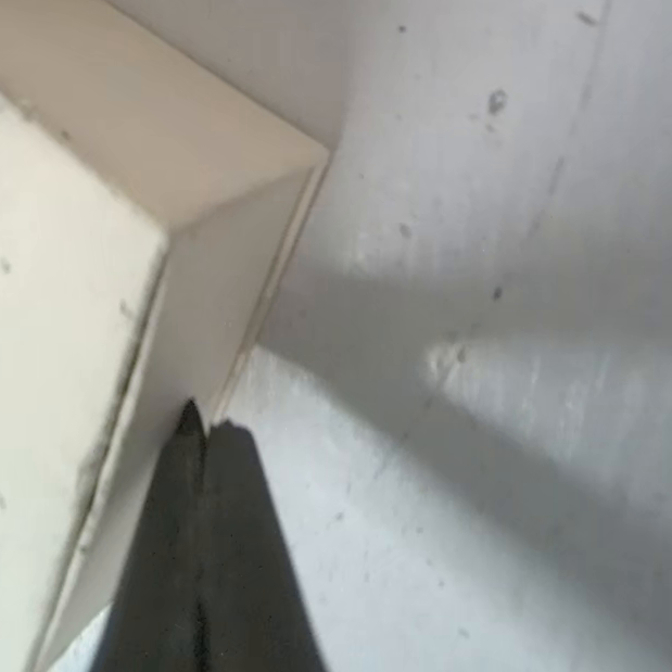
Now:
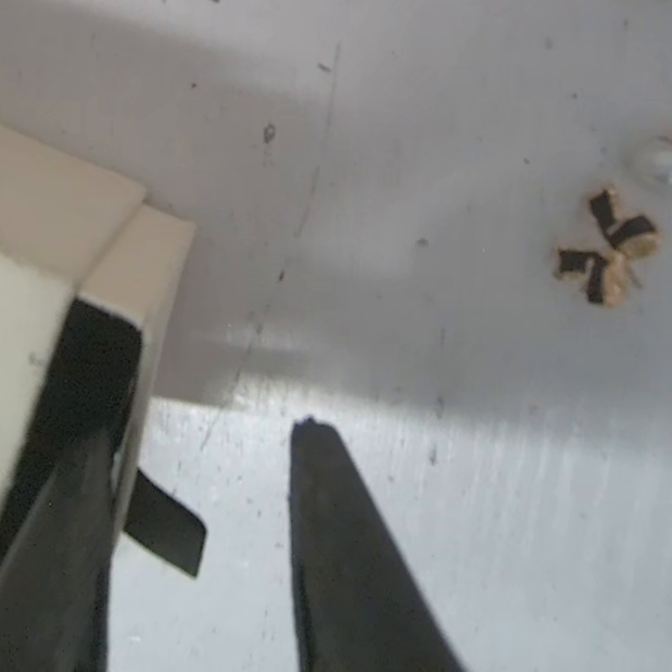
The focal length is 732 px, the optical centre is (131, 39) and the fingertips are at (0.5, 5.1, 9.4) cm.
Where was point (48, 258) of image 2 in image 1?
[149, 197]
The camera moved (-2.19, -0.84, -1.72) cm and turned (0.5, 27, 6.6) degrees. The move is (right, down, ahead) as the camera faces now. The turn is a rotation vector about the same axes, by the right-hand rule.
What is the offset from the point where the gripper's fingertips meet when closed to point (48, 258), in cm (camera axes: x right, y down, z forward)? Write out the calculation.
Same point in image 1: (149, 197)
Lens distortion: small
Corrected for the turn = (149, 197) rotated by (-0.5, -27, -6.6) degrees = (-197, 238)
Disparity in x = -197 - 48 = -245 px
Pixels from centre = -197 - 131 = -328 px
Depth = (focal length * move right - pixels from centre * move ahead) / disparity = (732 * (-2.19) - (-328) * (-1.72)) / (-245) = (-1603.08 - 564.16) / (-245) = -2167.24 / (-245) = 8.8 cm
Right of the camera = (x - centre x) * depth / focal length = (48 - 131) * 8.8 / 732 = -1.0 cm
Down from the camera = (y - centre y) * depth / focal length = (258 - 39) * 8.8 / 732 = 2.6 cm
Offset = (right, down, depth) - fingertips = (-1.0, 2.6, 8.8) - (0.5, 5.1, 9.4) = (-1.5, -2.5, -0.6) cm
Between the fingers? no
